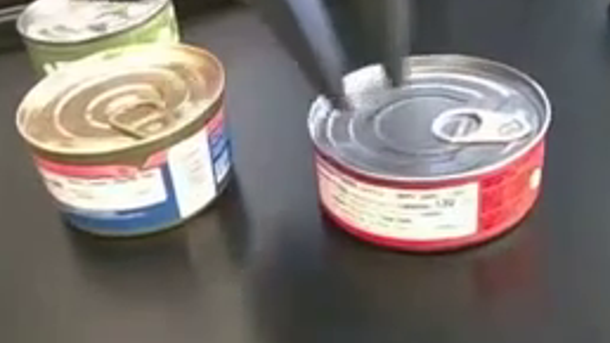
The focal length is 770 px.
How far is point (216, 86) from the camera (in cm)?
30.3
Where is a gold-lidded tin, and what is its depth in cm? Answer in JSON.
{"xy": [121, 117], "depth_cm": 30.0}
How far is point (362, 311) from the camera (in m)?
0.258
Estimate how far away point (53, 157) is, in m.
0.293
